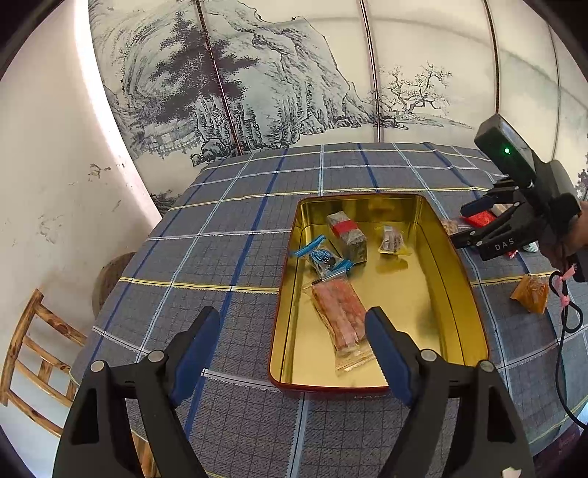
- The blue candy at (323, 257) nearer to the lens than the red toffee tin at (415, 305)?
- nope
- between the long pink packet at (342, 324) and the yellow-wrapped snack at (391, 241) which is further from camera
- the yellow-wrapped snack
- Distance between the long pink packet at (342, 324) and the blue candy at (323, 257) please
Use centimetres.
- roughly 8.5cm
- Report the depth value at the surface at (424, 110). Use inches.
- roughly 22.2in
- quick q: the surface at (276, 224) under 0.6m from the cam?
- yep
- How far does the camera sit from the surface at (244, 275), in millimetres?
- roughly 286mm
